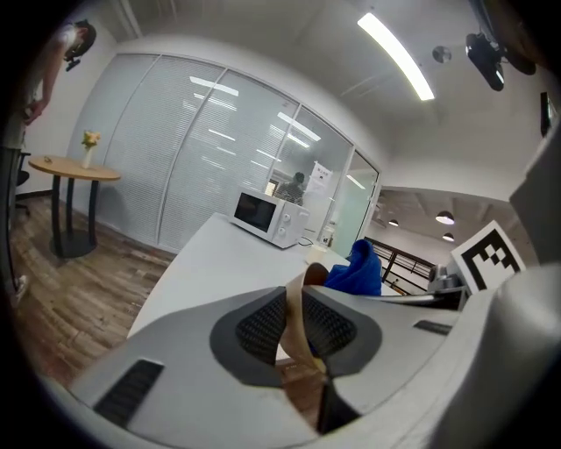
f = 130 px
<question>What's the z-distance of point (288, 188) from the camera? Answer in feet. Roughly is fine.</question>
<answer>6</answer>
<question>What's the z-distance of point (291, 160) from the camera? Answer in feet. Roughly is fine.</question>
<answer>5</answer>
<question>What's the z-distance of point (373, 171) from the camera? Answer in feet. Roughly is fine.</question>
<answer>8</answer>
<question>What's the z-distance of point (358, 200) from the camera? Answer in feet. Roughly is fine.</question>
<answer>8</answer>
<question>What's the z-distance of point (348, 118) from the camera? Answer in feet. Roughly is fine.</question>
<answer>6</answer>
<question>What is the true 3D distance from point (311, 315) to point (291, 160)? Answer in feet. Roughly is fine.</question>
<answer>6</answer>
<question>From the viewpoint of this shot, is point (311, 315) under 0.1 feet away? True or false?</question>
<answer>False</answer>
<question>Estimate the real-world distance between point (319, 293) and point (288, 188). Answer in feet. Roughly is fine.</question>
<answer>6</answer>
